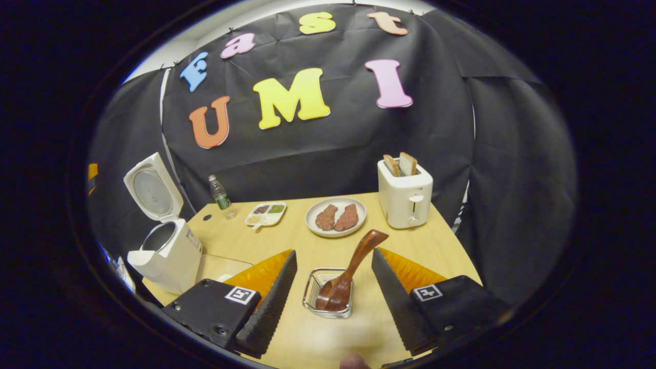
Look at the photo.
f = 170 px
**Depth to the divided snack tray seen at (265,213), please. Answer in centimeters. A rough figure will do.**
62

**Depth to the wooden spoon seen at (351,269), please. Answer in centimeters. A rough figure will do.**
20

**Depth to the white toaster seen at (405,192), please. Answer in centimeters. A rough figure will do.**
37

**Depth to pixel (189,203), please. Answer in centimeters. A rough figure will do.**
83

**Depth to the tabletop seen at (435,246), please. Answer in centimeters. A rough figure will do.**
34

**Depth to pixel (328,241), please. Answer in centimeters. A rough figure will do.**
45

